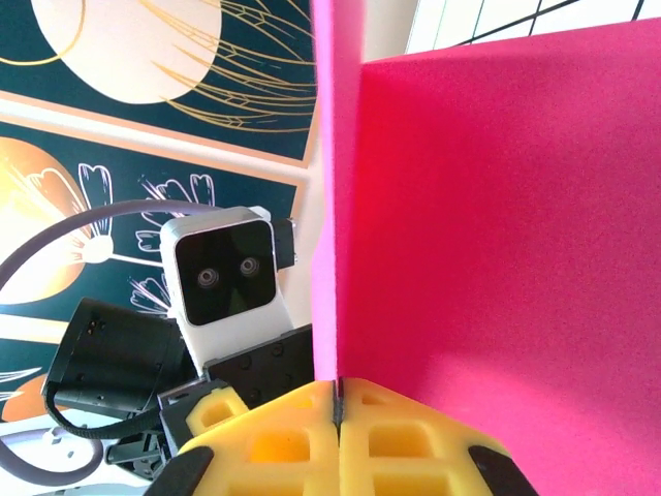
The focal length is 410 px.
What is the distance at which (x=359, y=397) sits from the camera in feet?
0.26

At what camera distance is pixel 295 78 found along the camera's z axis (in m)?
0.63

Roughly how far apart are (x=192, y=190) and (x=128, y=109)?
0.15 m

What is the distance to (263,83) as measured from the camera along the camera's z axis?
627 mm

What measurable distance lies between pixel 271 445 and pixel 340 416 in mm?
13

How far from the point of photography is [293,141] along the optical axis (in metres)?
0.66

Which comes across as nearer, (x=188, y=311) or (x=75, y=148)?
(x=188, y=311)

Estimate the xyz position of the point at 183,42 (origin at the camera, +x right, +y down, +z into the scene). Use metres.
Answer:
(-0.216, -0.307, 0.594)

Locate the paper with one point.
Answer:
[496, 228]

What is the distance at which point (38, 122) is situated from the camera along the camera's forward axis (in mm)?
589

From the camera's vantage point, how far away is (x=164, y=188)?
0.64m

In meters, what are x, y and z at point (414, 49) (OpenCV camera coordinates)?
(0.119, -0.286, 0.571)

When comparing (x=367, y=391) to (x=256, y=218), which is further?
(x=256, y=218)

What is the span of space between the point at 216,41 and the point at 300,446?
654 millimetres

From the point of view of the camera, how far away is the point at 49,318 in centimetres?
67.3

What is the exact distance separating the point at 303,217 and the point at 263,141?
0.14 metres

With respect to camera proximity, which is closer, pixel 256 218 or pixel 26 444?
pixel 256 218

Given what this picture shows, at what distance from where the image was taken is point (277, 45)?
616mm
